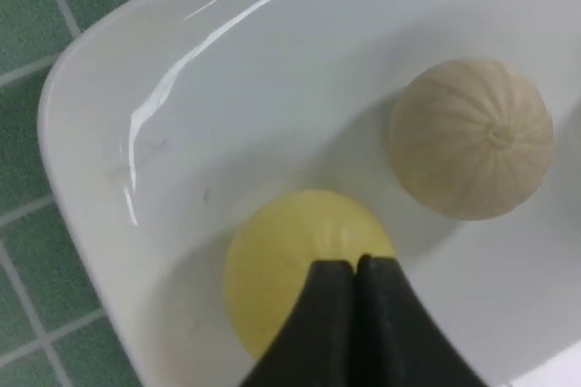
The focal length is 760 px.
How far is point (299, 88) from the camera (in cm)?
24.9
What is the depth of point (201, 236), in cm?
24.2
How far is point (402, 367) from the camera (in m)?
0.083
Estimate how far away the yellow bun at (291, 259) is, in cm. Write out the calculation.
True size ≈ 5.0 cm
Edges: (226, 308), (363, 206)
Size in the image = √((363 − 226)² + (308 − 206)²) = 171 px
Depth = focal length × true size ÷ size in the image = 760 × 5.0 ÷ 171 = 22.2 cm
